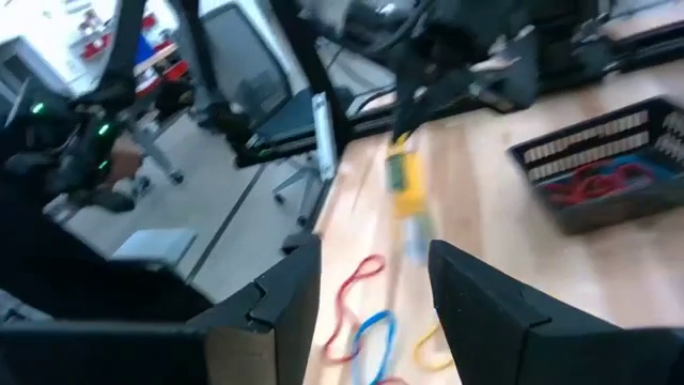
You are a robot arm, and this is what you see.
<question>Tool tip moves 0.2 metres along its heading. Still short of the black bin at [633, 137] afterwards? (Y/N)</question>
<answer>Y</answer>
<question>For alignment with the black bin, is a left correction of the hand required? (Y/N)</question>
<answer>N</answer>
